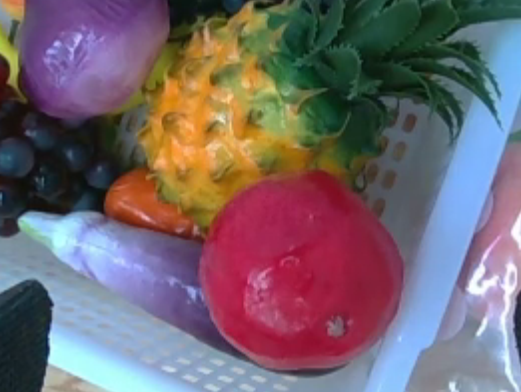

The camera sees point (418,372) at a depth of 38.0cm.
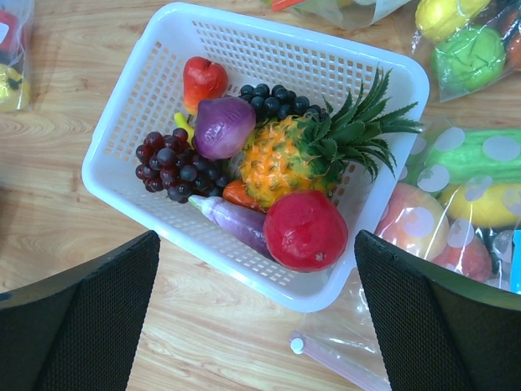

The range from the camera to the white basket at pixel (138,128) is 44.1cm.
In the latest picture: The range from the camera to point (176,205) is 42.7cm.
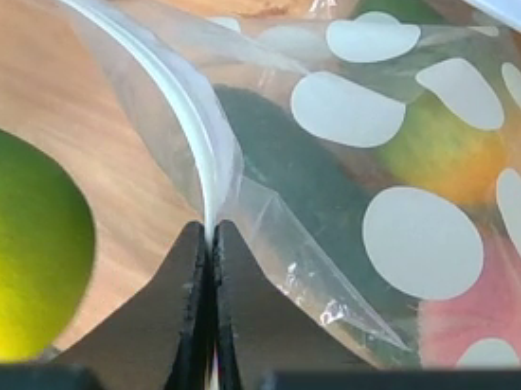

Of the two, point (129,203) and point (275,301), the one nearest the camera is point (275,301).
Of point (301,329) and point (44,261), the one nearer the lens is point (301,329).
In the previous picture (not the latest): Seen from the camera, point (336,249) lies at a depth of 27.4cm.
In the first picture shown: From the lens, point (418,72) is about 30.0cm away.
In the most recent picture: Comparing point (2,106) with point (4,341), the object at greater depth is point (2,106).
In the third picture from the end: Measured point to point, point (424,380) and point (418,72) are 16.1cm apart.
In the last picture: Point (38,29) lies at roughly 40.3cm from the camera.
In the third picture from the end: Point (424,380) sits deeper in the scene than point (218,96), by 5.8cm.
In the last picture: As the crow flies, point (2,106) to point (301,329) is 35.8cm.
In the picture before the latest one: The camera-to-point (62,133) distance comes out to 57.6cm.
